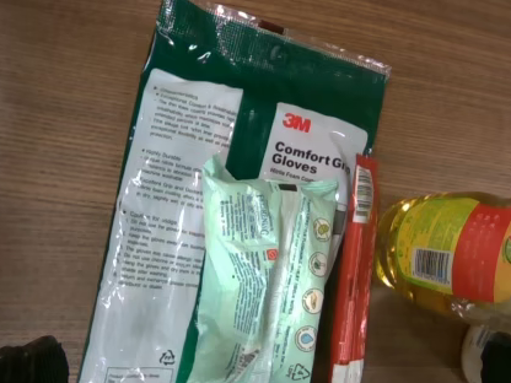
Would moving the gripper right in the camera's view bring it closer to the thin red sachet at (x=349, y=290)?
Yes

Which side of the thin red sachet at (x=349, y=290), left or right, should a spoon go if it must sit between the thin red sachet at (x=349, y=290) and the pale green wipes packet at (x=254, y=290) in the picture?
Left

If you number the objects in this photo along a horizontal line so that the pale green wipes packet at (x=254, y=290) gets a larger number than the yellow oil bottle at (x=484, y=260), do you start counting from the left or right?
Right

